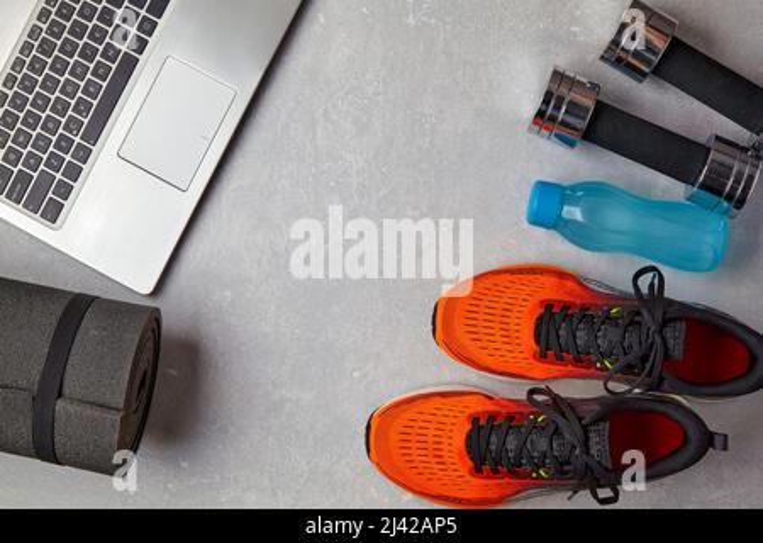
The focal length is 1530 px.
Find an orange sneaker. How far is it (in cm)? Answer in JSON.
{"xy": [529, 443], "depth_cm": 131.3}
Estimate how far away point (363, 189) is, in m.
1.335
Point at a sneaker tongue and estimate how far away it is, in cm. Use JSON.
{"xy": [629, 336], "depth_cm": 129.8}
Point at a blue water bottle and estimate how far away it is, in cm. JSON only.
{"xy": [631, 224], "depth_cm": 131.3}
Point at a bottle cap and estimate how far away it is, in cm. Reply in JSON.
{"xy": [546, 204], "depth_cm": 128.7}
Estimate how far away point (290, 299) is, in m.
1.334
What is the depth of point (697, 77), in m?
1.300
